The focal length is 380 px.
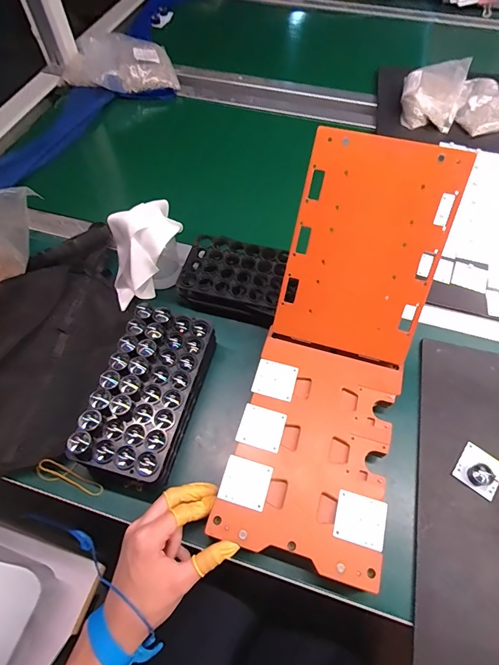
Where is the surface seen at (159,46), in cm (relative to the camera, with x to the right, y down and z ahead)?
(-20.3, -64.3, 84.4)

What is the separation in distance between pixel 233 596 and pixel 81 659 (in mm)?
248

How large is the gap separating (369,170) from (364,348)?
0.20m

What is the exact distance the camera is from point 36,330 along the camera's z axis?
48.4 centimetres

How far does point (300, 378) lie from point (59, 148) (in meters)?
0.66

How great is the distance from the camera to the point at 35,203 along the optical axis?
2.576 feet

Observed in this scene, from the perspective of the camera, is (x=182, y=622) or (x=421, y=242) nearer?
(x=421, y=242)

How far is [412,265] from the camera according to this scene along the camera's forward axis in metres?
0.41

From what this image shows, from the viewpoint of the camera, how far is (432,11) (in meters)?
1.02

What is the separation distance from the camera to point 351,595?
1.231 ft

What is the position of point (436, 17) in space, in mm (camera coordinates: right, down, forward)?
(510, -859, 1022)

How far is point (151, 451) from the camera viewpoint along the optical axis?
39.0cm

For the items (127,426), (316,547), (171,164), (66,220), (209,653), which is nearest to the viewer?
(316,547)

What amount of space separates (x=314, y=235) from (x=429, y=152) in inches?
5.41

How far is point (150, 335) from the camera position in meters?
0.44

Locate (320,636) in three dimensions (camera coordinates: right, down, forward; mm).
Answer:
(96, 414, 510)

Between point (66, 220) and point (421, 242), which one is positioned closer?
point (421, 242)

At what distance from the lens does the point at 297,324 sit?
458mm

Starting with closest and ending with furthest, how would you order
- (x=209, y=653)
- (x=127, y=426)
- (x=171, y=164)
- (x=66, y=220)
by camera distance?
(x=127, y=426), (x=209, y=653), (x=66, y=220), (x=171, y=164)

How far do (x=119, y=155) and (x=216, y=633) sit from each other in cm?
96.7

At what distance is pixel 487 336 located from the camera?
0.51 m

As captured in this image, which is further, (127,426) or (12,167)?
(12,167)

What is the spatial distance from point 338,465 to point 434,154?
0.34 metres
